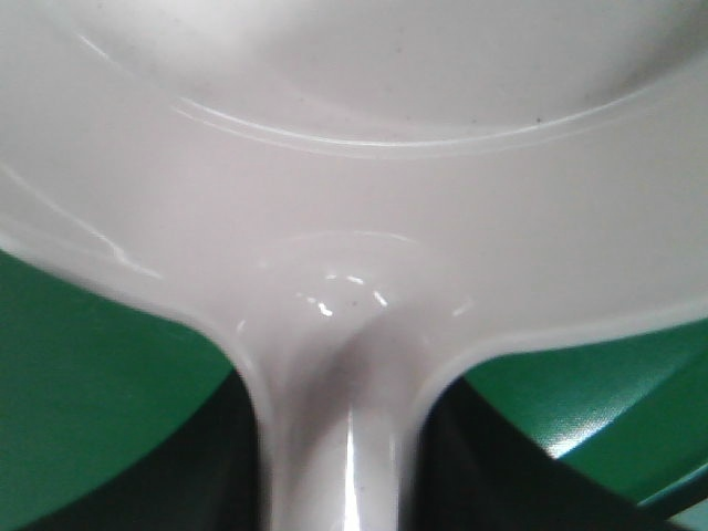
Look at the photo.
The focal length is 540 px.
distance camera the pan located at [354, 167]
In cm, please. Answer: Close to 12 cm.
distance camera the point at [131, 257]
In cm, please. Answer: Close to 12 cm.
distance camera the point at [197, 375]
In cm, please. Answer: Close to 23 cm.
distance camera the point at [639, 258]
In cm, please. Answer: Close to 11 cm.
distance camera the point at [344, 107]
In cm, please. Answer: Close to 12 cm.
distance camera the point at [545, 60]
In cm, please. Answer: Close to 11 cm.
